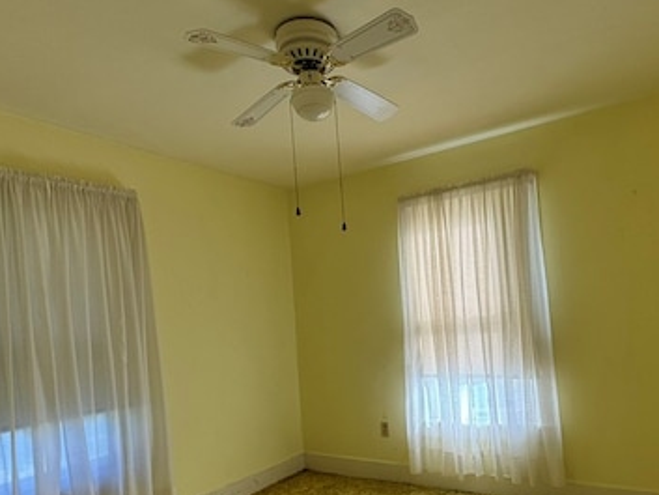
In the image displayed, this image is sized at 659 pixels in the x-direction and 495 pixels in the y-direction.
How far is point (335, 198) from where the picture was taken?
3.89m

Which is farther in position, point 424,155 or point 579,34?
point 424,155

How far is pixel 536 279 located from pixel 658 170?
0.87 metres

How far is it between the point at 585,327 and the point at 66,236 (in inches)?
117

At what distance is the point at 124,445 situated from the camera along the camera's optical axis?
2.61 m

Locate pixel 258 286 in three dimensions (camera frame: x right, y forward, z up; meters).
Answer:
(-0.54, 3.82, -0.35)

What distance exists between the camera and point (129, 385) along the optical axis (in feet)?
8.98

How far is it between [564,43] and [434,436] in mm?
2426

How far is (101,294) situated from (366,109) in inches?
69.2

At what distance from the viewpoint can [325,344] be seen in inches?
151

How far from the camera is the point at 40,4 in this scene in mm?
1844

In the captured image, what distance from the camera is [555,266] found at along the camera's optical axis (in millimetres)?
2805

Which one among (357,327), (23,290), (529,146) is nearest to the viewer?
(23,290)

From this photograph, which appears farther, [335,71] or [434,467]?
[434,467]

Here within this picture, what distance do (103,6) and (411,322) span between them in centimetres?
238

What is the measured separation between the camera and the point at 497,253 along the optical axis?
295 cm

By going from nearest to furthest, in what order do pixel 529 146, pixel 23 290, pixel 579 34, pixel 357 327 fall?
pixel 579 34
pixel 23 290
pixel 529 146
pixel 357 327

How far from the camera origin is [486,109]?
2.74 m

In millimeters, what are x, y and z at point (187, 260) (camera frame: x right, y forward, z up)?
(-939, 3351, -131)

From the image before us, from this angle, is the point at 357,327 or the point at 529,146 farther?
the point at 357,327

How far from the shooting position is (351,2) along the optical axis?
5.97 ft

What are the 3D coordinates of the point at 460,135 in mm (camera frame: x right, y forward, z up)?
(872, 3117, 693)

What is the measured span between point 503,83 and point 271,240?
2207 millimetres
